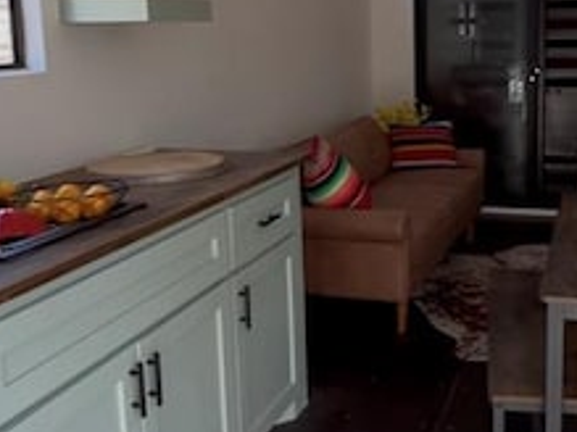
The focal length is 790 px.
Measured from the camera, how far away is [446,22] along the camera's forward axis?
18.8 ft

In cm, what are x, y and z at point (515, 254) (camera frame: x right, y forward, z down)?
(141, 482, 24)

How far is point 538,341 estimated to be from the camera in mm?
2100

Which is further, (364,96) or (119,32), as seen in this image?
(364,96)

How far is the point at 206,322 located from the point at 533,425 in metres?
1.21

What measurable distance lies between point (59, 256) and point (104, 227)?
232 mm

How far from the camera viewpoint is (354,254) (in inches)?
142

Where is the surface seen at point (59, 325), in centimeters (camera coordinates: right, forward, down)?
(-45, 171, 22)

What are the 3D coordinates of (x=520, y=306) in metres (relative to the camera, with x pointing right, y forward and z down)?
(0.69, 2.31, 0.27)

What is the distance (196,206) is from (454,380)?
5.03 feet

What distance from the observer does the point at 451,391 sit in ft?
10.2

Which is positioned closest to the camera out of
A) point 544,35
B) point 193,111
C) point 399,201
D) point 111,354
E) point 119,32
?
point 111,354

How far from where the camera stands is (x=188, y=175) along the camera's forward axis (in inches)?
99.8

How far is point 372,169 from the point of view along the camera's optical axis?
4.89 meters

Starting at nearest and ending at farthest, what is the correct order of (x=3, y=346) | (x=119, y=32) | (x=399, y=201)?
(x=3, y=346) → (x=119, y=32) → (x=399, y=201)

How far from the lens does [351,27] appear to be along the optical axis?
216 inches

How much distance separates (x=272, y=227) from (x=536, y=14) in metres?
3.62

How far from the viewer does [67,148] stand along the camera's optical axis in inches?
106

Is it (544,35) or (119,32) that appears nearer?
(119,32)

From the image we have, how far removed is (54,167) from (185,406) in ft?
2.98

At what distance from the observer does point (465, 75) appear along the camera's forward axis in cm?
578

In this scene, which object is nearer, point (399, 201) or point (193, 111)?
point (193, 111)

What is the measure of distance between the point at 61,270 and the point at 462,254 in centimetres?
354
